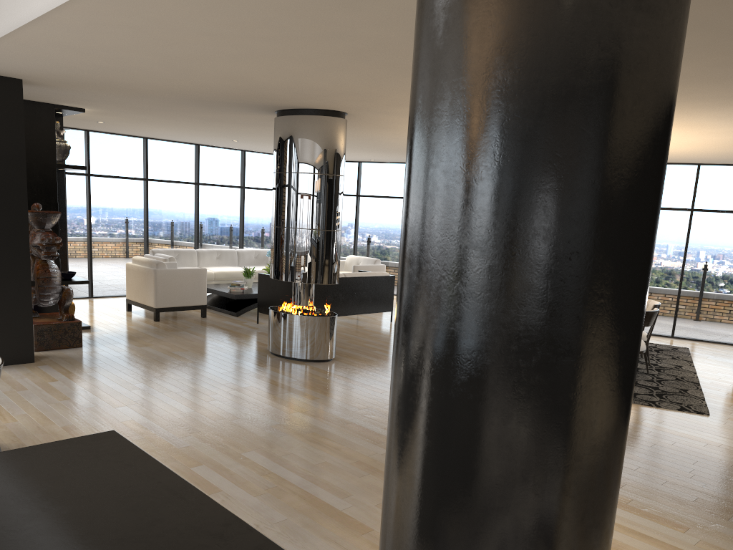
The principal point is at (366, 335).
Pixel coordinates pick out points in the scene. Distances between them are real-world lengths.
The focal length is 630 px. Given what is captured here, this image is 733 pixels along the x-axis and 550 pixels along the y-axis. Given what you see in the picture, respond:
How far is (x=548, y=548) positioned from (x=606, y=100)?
58.0 inches

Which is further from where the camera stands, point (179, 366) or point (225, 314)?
point (225, 314)

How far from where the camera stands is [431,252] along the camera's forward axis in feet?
6.88

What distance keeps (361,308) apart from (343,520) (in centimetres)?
620

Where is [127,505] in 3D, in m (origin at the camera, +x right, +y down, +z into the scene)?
(-0.51, 0.36, 1.35)

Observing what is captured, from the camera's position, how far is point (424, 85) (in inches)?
81.2

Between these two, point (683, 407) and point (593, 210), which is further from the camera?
point (683, 407)

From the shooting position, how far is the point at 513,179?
195cm

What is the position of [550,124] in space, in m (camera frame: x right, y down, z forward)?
(0.55, -0.64, 1.91)

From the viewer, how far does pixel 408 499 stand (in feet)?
7.48

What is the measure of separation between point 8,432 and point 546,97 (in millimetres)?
4341

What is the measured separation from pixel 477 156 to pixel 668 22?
0.70 metres

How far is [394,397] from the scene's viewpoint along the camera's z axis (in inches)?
91.1

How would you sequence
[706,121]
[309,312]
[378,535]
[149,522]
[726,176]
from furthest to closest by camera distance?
[726,176] > [309,312] > [706,121] > [378,535] > [149,522]

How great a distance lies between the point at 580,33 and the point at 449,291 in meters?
0.85

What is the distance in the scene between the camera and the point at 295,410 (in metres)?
5.44

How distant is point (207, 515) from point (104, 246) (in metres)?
10.5

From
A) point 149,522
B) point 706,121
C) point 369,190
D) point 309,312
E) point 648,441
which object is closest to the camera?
point 149,522

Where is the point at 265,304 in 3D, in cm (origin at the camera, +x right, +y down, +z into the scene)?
(-146, -44, 910)

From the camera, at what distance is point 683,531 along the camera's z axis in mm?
3679

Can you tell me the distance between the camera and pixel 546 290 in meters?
2.01

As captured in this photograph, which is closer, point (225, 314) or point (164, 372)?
point (164, 372)

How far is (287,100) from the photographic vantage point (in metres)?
6.23
